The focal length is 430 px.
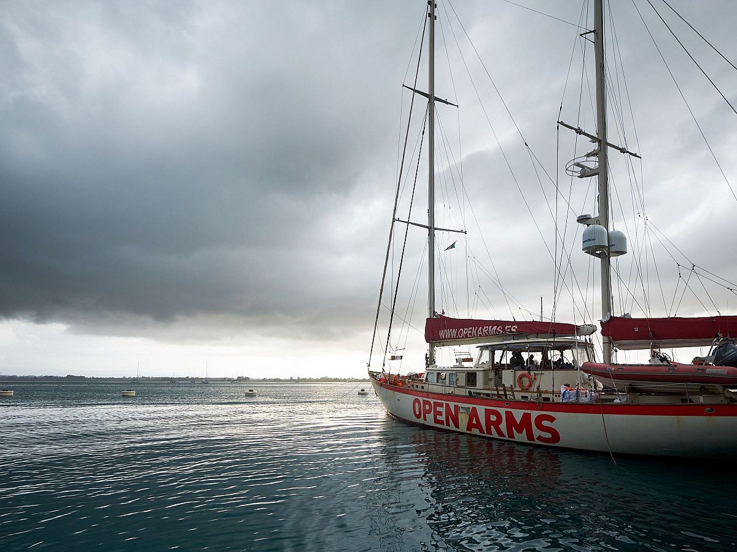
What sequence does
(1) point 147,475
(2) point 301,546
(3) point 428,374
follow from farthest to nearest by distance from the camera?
(3) point 428,374, (1) point 147,475, (2) point 301,546

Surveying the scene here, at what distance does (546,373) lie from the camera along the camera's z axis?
64.1ft

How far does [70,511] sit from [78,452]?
38.8 ft

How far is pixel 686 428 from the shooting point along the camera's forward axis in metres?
13.0

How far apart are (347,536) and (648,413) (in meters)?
10.8

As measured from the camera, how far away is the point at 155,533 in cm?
894

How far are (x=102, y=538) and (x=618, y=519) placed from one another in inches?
432

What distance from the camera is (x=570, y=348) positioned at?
20.7 m

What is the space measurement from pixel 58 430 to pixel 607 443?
112 feet

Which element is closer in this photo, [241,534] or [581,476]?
[241,534]

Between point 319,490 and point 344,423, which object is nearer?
point 319,490

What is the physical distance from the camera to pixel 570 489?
11.6m

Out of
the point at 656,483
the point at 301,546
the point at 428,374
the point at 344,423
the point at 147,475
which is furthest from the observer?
the point at 344,423

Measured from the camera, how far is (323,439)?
2335 centimetres

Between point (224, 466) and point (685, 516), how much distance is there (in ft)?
47.0

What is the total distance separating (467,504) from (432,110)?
2605 centimetres

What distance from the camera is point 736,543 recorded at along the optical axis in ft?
25.9

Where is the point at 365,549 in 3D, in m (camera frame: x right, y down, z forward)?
(-0.04, 5.12, 7.95)

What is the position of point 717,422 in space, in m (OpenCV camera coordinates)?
(10.40, 4.40, 12.43)

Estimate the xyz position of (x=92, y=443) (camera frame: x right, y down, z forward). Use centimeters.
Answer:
(-1487, 910, 2330)

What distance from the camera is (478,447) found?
707 inches

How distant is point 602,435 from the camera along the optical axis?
14.8 m

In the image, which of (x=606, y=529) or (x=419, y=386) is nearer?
(x=606, y=529)
